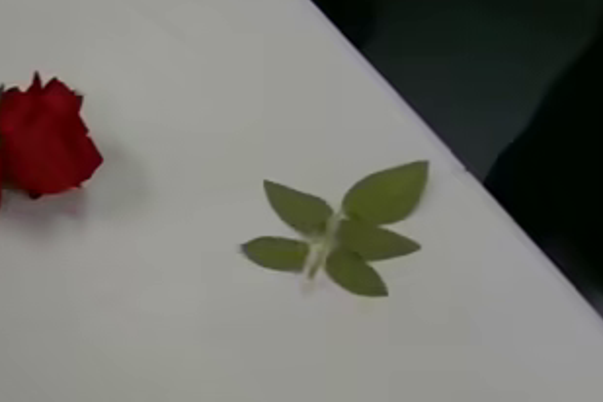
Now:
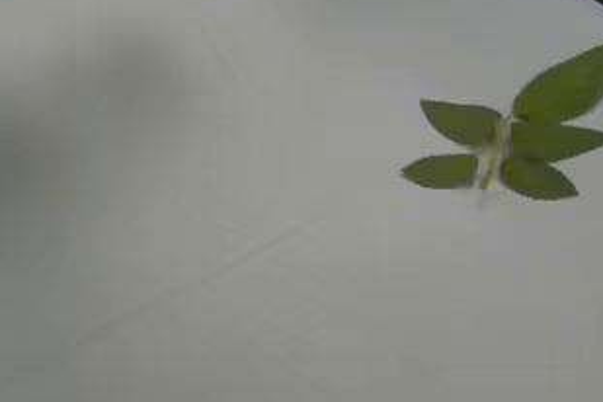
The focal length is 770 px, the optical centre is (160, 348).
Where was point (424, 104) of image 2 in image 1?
[267, 184]
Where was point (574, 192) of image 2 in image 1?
[385, 292]
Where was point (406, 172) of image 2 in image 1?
[245, 249]
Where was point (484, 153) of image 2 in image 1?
[315, 243]
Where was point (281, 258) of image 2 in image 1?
[121, 316]
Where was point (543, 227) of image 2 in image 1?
[357, 321]
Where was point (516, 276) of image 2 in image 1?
[330, 364]
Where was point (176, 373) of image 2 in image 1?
out of view
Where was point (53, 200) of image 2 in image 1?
out of view
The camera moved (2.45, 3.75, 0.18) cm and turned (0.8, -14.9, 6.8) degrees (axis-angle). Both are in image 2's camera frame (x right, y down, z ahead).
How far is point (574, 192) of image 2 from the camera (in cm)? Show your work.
In image 1: (385, 292)
Lens distortion: small
With the camera's turn undone = (385, 292) rotated by (-0.8, 14.9, -6.8) degrees = (616, 255)
Disparity in y = 255 - 192 = 63 px
Pixels from centre = 255 - 348 = -93 px
Depth = (focal length · move down - pixels from centre · move ahead) / disparity = (770 · 3.75 - (-93) · 0.18) / 63 = (2887.5 - (-16.74)) / 63 = 2904.24 / 63 = 46.1 cm
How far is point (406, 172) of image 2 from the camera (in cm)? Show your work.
In image 1: (245, 249)
Lens distortion: small
With the camera's turn undone = (245, 249) rotated by (-0.8, 14.9, -6.8) degrees = (445, 232)
Disparity in y = 232 - 172 = 60 px
Pixels from centre = 232 - 348 = -116 px
Depth = (focal length · move down - pixels from centre · move ahead) / disparity = (770 · 3.75 - (-116) · 0.18) / 60 = (2887.5 - (-20.88)) / 60 = 2908.38 / 60 = 48.5 cm
